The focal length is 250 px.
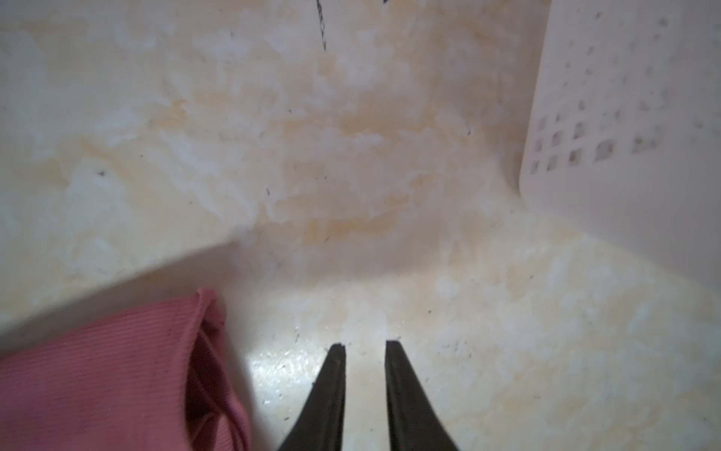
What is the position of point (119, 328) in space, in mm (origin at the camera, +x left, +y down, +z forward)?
(105, 43, 108)

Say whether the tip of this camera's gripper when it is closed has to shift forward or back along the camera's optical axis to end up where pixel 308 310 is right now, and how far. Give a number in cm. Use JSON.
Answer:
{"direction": "forward", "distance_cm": 4.2}

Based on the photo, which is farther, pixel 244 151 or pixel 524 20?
pixel 524 20

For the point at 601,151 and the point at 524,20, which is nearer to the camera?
the point at 601,151

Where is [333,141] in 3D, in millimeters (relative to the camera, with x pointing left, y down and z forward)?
(16, -39, 132)

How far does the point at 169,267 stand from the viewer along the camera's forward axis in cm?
12.2

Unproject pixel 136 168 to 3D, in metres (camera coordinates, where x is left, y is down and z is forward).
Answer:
(0.106, -0.022, 0.116)

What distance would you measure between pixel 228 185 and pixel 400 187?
3.48 inches

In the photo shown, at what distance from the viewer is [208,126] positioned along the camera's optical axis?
120 mm

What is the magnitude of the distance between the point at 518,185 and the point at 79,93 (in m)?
0.225

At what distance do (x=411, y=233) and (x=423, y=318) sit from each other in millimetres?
48

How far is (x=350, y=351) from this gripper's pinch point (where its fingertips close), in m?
0.053

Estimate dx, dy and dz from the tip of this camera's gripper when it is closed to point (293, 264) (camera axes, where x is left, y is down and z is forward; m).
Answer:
(0.037, -0.029, 0.039)

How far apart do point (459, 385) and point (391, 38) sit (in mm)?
193

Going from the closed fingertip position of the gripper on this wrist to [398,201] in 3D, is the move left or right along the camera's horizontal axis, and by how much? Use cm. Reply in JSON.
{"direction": "right", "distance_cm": 2.0}

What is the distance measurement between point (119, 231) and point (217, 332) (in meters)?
0.063

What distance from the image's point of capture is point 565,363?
17.2 cm

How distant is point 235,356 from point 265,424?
40 mm

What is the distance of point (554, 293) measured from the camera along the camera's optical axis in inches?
6.52

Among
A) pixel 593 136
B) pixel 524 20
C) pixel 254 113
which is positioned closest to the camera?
pixel 593 136

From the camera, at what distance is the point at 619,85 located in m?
0.089

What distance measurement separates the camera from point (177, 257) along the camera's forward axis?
123 millimetres

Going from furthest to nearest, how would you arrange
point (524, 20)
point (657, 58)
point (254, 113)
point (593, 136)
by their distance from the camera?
point (524, 20) → point (254, 113) → point (593, 136) → point (657, 58)

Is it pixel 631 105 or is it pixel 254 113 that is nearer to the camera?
pixel 631 105

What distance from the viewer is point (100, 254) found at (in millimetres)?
117

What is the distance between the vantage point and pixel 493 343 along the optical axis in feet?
0.526

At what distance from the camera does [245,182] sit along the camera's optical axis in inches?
4.94
